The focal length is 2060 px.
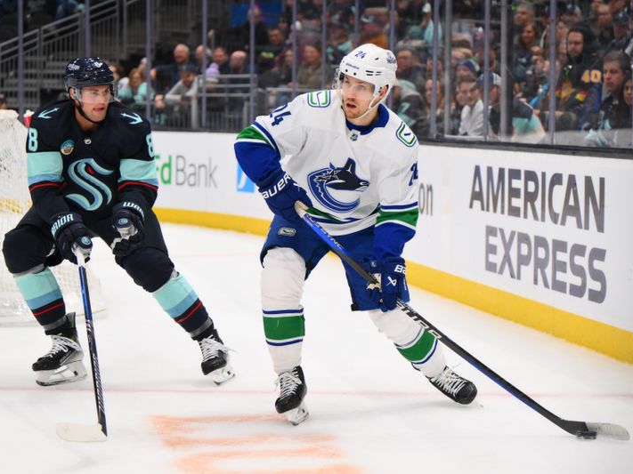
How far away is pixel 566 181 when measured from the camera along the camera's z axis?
8.26 metres

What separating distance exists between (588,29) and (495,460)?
4.36 m

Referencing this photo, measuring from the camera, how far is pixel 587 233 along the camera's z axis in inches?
311

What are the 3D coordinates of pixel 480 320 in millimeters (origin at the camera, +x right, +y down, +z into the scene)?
(737, 376, 9254)

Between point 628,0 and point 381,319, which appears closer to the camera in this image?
point 381,319

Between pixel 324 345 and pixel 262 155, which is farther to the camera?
pixel 324 345

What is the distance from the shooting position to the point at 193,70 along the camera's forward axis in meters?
17.1

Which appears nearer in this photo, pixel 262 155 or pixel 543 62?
pixel 262 155

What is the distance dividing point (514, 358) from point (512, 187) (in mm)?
1435

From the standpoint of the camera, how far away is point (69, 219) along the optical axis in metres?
6.30

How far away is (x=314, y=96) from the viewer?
20.0 feet

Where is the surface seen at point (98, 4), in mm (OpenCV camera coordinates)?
(-1926, -2052, 18185)

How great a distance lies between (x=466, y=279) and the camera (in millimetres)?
9886

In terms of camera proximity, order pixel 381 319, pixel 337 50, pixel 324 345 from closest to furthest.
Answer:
pixel 381 319 → pixel 324 345 → pixel 337 50

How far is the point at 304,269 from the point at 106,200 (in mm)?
989

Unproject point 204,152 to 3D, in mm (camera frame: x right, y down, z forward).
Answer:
(-883, -666, 16207)

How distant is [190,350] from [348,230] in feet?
6.01

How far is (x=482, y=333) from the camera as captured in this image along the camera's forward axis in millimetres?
8722

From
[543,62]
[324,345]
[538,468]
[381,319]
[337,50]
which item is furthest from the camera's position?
[337,50]

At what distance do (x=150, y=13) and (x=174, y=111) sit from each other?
41.3 inches

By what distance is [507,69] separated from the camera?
10.5 metres

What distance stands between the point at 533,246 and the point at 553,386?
1.75m

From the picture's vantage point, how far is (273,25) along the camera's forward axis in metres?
16.2
